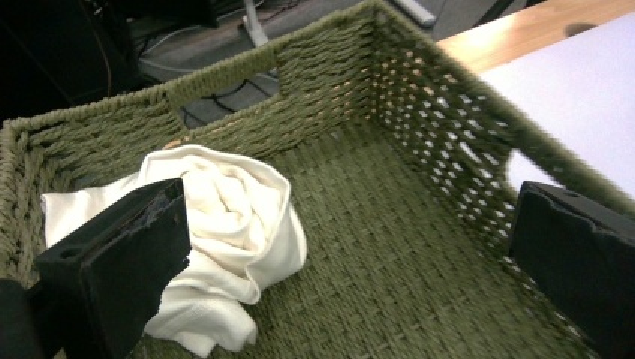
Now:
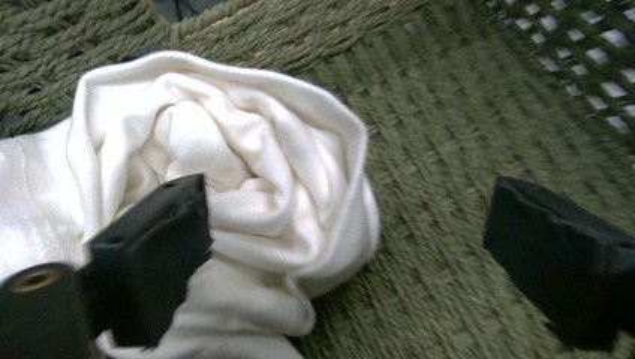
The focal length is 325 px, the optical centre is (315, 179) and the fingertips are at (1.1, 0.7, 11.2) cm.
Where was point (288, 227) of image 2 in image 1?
[247, 239]
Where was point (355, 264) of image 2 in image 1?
[287, 266]
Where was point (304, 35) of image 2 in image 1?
[266, 137]
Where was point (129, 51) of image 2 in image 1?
[163, 143]
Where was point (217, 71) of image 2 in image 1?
[215, 154]
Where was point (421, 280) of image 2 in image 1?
[332, 284]
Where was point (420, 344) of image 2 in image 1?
[329, 323]
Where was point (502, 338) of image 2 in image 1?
[379, 317]
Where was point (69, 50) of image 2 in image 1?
[131, 142]
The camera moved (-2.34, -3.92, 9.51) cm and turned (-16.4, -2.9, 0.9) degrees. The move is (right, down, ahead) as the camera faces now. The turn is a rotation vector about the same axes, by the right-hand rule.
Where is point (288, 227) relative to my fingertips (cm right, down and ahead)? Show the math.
Match in image 1: (247, 239)
Lens distortion: small
With the camera's turn undone = (247, 239) rotated by (16.4, 2.9, -0.9) degrees = (265, 146)
Disparity in y = 146 − 227 = -81 px
Pixels from centre = 146 − 179 = -33 px
Depth = (focal length × move down − pixels from centre × move ahead) ÷ disparity = (325 × (-3.92) − (-33) × 9.51) ÷ (-81) = (-1274 − (-313.83)) ÷ (-81) = -960.17 ÷ (-81) = 11.9 cm
Right of the camera = (x − centre x) × depth ÷ focal length = (288 − 315) × 11.9 ÷ 325 = -1.0 cm
Down from the camera = (y − centre y) × depth ÷ focal length = (227 − 179) × 11.9 ÷ 325 = 1.8 cm
From the fingertips = (right, down, depth) − fingertips = (-1.0, 1.8, 11.9) − (1.1, 0.7, 11.2) = (-2.1, 1.1, 0.7) cm
Would the fingertips close on that exact spot? maybe
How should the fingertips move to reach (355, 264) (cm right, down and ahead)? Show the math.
Match in image 1: (287, 266)
Lens distortion: small
With the camera's turn undone = (287, 266) rotated by (16.4, 2.9, -0.9) degrees = (305, 171)
Disparity in y = 171 − 264 = -93 px
Pixels from centre = 171 − 179 = -8 px
Depth = (focal length × move down − pixels from centre × move ahead) ÷ disparity = (325 × (-3.92) − (-8) × 9.51) ÷ (-93) = (-1274 − (-76.08)) ÷ (-93) = -1197.92 ÷ (-93) = 12.9 cm
Right of the camera = (x − centre x) × depth ÷ focal length = (355 − 315) × 12.9 ÷ 325 = 1.6 cm
Down from the camera = (y − centre y) × depth ÷ focal length = (264 − 179) × 12.9 ÷ 325 = 3.4 cm
From the fingertips = (right, down, depth) − fingertips = (1.6, 3.4, 12.9) − (1.1, 0.7, 11.2) = (0.5, 2.7, 1.7) cm
Would the fingertips close on that exact spot? no
